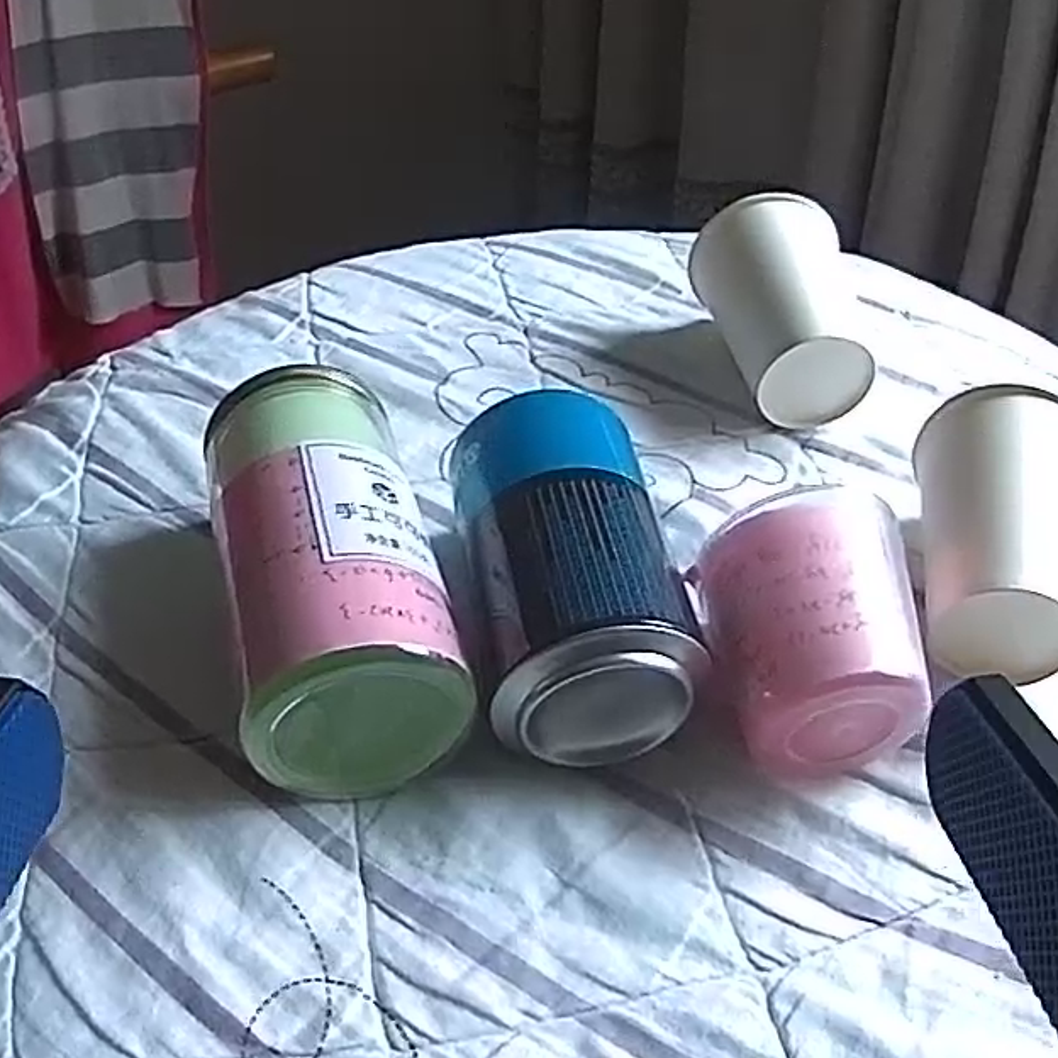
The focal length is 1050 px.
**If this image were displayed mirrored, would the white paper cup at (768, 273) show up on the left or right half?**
Left

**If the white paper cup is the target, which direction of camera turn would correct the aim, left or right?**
Right

